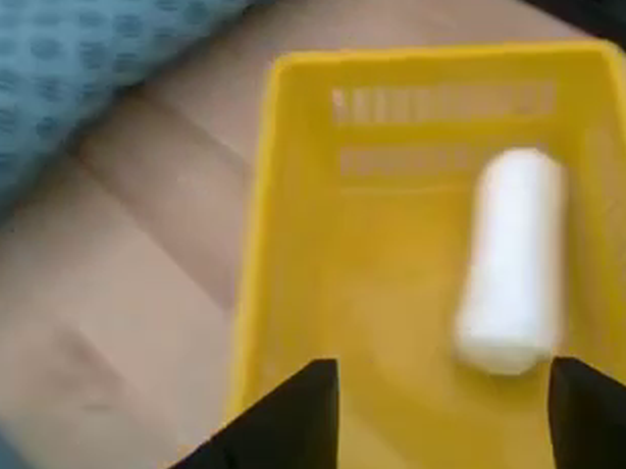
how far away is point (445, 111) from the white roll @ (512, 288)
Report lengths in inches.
2.9 in
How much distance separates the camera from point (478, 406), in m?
0.198 m
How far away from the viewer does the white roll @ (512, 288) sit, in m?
0.197 m
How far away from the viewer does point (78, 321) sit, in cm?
24.2 cm
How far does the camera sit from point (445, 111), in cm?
23.6 cm
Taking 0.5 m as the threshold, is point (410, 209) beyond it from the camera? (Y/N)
N
